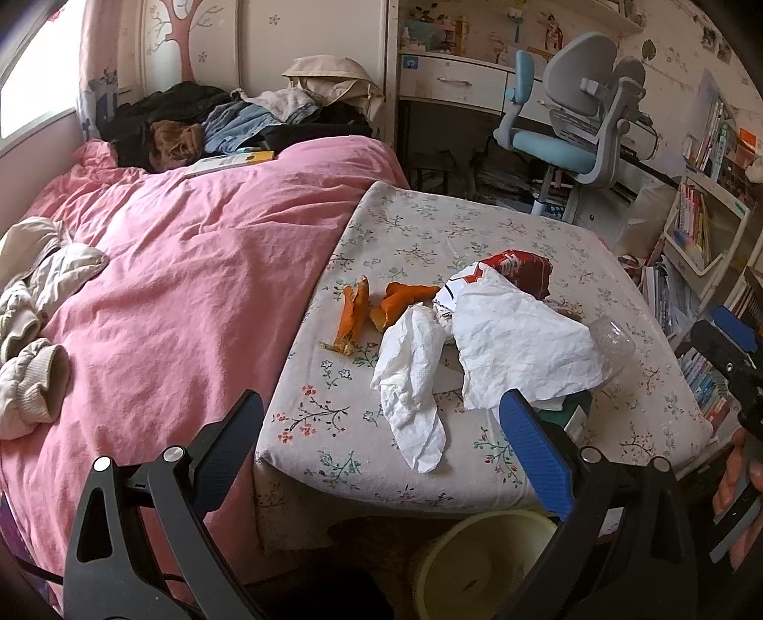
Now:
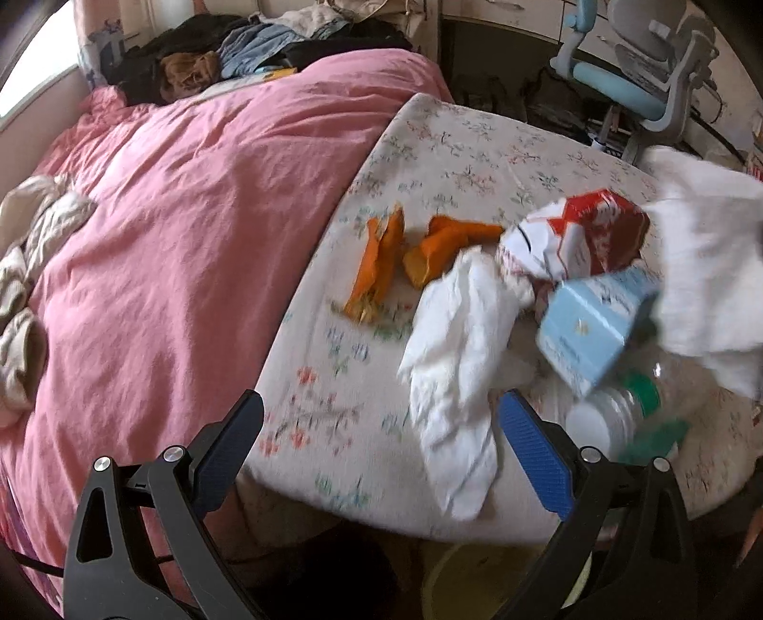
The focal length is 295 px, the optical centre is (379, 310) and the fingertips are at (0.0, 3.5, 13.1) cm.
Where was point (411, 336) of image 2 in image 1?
[378, 360]
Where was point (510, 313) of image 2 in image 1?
[440, 338]
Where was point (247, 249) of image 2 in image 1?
[259, 307]
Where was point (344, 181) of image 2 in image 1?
[323, 261]
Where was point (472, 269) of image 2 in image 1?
[414, 313]
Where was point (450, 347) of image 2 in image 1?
[403, 362]
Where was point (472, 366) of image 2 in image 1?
[418, 372]
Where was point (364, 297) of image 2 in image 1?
[345, 338]
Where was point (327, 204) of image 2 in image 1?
[312, 278]
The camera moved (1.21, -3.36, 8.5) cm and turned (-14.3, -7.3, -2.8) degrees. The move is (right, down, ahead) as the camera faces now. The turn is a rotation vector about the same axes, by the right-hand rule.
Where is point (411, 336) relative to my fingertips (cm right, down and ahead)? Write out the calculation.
Same point in image 1: (378, 360)
Lens distortion: small
Without the rotation = (378, 360) rotated by (14.3, 7.3, 2.8) degrees = (415, 287)
Shift in y = 287 − 336 = -49 px
Pixels from centre = 287 − 310 = -23 px
Depth = (focal length × move down − pixels from centre × move ahead) / shift = (295 × (-3.36) − (-23) × 8.5) / (-49) = (-991.2 − (-195.5)) / (-49) = -795.7 / (-49) = 16.2 cm
Right of the camera = (x − centre x) × depth / focal length = (411 − 379) × 16.2 / 295 = 1.8 cm
Down from the camera = (y − centre y) × depth / focal length = (336 − 310) × 16.2 / 295 = 1.4 cm
From the fingertips = (right, down, depth) − fingertips = (1.8, 1.4, 16.2) − (0.0, 3.5, 13.1) = (1.8, -2.1, 3.1) cm
Between the fingers? no
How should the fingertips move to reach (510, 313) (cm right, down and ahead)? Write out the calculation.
Same point in image 1: (440, 338)
Lens distortion: small
Without the rotation = (440, 338) rotated by (14.3, 7.3, 2.8) degrees = (482, 268)
Shift in y = 268 − 313 = -45 px
Pixels from centre = 268 − 310 = -42 px
Depth = (focal length × move down − pixels from centre × move ahead) / shift = (295 × (-3.36) − (-42) × 8.5) / (-45) = (-991.2 − (-357)) / (-45) = -634.2 / (-45) = 14.1 cm
Right of the camera ≈ 6.8 cm
Down from the camera ≈ 0.1 cm
From the fingertips = (right, down, depth) − fingertips = (6.8, 0.1, 14.1) − (0.0, 3.5, 13.1) = (6.8, -3.4, 1.0) cm
Between the fingers? no
